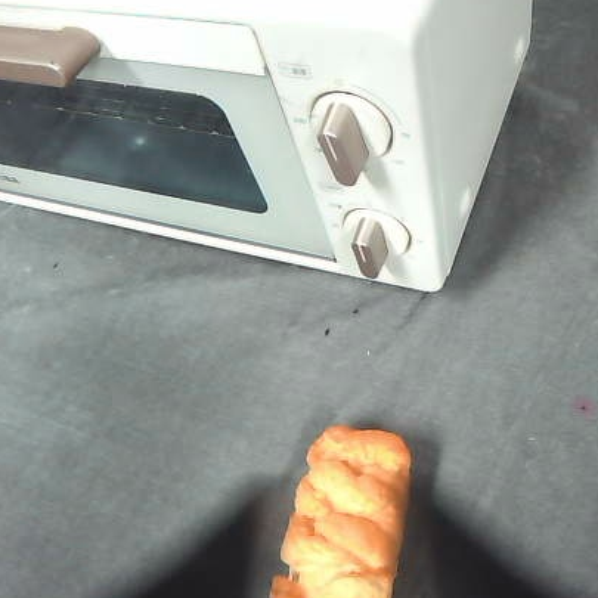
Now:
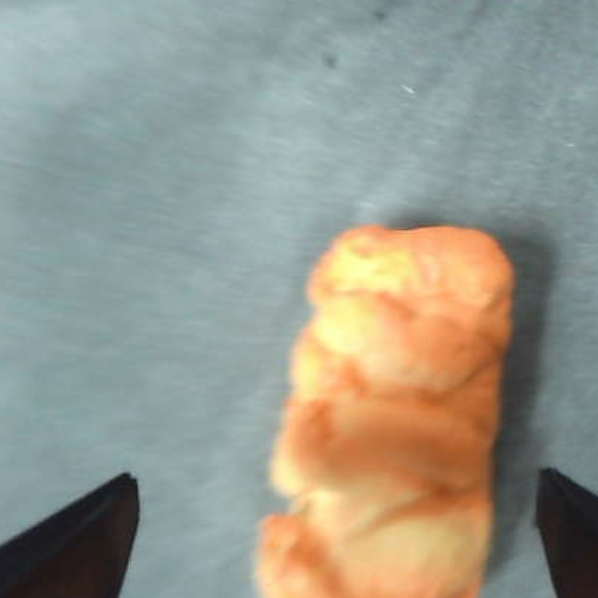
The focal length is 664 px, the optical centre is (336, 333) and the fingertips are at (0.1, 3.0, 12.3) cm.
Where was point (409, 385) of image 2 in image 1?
[354, 508]
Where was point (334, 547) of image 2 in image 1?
[310, 592]
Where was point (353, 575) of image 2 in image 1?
out of view
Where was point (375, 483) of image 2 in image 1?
[332, 559]
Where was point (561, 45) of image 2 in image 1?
[450, 340]
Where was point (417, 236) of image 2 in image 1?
[364, 434]
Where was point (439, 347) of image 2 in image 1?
[371, 490]
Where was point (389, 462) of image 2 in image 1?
[340, 549]
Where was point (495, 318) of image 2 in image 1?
[400, 479]
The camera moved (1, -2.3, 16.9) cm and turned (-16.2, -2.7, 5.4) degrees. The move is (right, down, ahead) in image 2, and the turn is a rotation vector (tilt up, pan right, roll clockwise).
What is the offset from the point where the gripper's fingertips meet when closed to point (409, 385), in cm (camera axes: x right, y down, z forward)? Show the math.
Same point in image 1: (354, 508)
Lens distortion: small
Corrected for the turn = (354, 508) rotated by (16.2, 2.7, -5.4) degrees = (392, 313)
Parallax in y = 313 - 385 = -72 px
Pixels from centre = 313 - 333 = -20 px
Depth = (focal length * move down - pixels from centre * move ahead) / parallax = (664 * (-2.3) - (-20) * 16.9) / (-72) = (-1527.2 - (-338)) / (-72) = -1189.2 / (-72) = 16.5 cm
Right of the camera = (x - centre x) * depth / focal length = (409 - 336) * 16.5 / 664 = 1.8 cm
Down from the camera = (y - centre y) * depth / focal length = (385 - 333) * 16.5 / 664 = 1.3 cm
From the fingertips = (right, down, depth) - fingertips = (1.8, 1.3, 16.5) - (0.1, 3.0, 12.3) = (1.7, -1.7, 4.2) cm
Between the fingers? no
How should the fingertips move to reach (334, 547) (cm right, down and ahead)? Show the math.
Same point in image 1: (310, 592)
Lens distortion: small
Corrected for the turn = (310, 592) rotated by (16.2, 2.7, -5.4) degrees = (357, 392)
Parallax in y = 392 - 547 = -155 px
Pixels from centre = 392 - 333 = 59 px
Depth = (focal length * move down - pixels from centre * move ahead) / parallax = (664 * (-2.3) - 59 * 16.9) / (-155) = (-1527.2 - 997.1) / (-155) = -2524.3 / (-155) = 16.3 cm
Right of the camera = (x - centre x) * depth / focal length = (334 - 336) * 16.3 / 664 = 0.0 cm
Down from the camera = (y - centre y) * depth / focal length = (547 - 333) * 16.3 / 664 = 5.3 cm
From the fingertips = (right, down, depth) - fingertips = (0.0, 5.3, 16.3) - (0.1, 3.0, 12.3) = (-0.1, 2.3, 4.0) cm
Between the fingers? no
